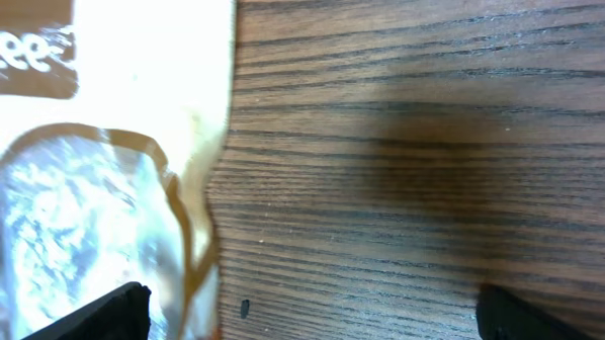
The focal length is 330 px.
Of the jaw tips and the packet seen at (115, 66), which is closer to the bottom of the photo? the jaw tips
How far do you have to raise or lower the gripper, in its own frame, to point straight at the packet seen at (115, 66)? up 59 mm
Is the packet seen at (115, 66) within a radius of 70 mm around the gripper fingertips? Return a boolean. false
